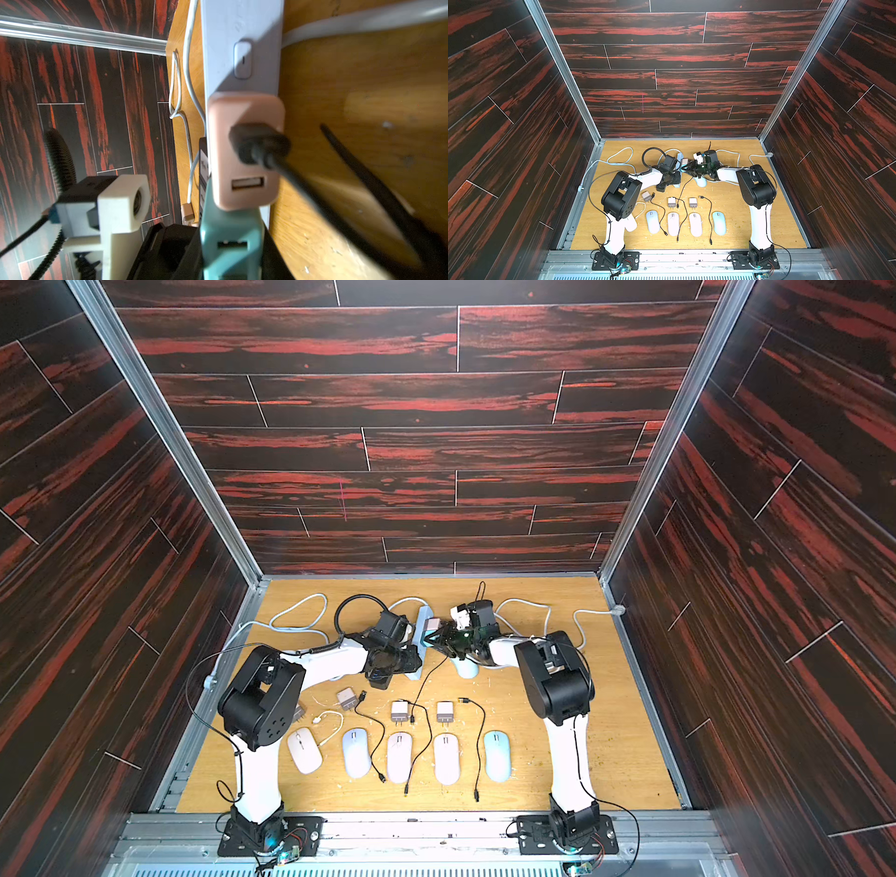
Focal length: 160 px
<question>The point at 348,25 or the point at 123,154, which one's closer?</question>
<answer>the point at 348,25</answer>
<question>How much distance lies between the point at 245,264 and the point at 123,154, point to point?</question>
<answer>roughly 66.9 centimeters</answer>
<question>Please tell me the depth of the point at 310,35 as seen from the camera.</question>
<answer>roughly 8.5 centimeters</answer>
